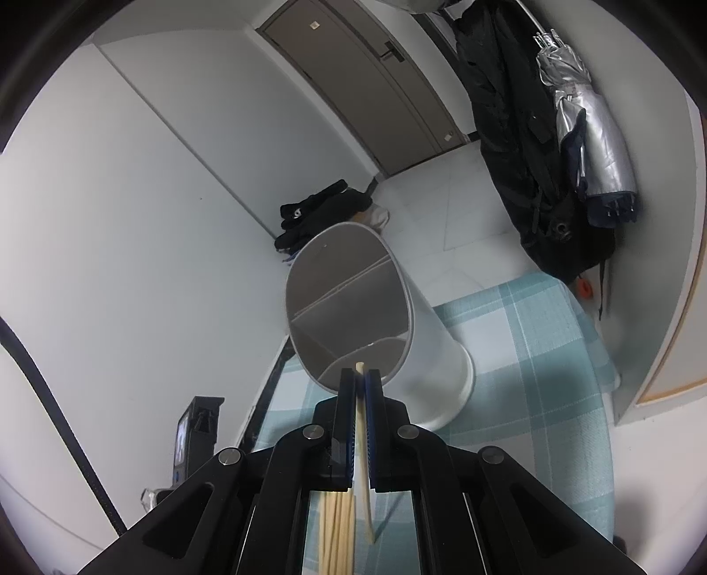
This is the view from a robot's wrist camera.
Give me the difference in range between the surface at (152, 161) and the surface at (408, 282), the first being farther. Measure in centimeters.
Approx. 65.0cm.
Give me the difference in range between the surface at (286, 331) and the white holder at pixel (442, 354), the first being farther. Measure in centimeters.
Approx. 109.8cm.
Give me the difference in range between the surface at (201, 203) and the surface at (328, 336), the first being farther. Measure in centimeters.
Approx. 81.1cm.
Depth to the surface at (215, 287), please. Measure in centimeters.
Approx. 105.2cm.
